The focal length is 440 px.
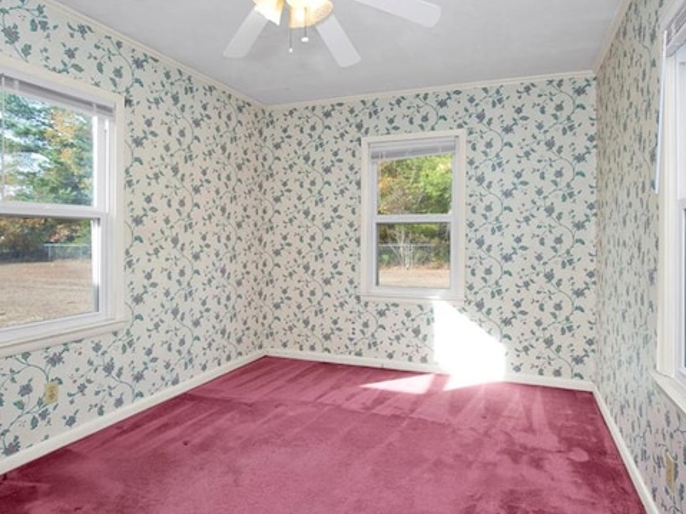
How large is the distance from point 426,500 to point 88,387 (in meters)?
2.09

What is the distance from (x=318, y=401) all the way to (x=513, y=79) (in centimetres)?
295

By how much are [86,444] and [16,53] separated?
218 centimetres

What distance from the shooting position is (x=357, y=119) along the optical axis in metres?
4.08

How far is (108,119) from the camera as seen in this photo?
2911 mm

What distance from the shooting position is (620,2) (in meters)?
2.29

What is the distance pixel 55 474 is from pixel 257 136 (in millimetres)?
3073

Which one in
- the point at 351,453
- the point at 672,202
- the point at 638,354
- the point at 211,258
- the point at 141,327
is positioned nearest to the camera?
the point at 672,202

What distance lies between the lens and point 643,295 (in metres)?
2.00

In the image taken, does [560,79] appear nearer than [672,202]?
No

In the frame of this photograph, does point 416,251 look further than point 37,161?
Yes

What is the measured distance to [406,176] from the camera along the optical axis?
4.01 m

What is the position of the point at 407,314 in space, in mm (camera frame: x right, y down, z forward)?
(588, 510, 3978)

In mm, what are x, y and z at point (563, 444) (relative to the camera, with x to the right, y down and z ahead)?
(1283, 1085, 2536)

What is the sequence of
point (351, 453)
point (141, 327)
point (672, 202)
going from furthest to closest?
1. point (141, 327)
2. point (351, 453)
3. point (672, 202)

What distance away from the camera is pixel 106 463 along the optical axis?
2.49m

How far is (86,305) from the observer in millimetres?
2910

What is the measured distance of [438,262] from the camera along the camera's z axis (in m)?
3.91

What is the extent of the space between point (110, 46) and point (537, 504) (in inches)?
139

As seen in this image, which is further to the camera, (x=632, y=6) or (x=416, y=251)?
(x=416, y=251)

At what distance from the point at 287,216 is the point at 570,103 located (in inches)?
106

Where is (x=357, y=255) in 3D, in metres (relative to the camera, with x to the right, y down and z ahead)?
(0.14, -0.02, 4.14)

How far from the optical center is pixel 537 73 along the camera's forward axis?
3.35 meters
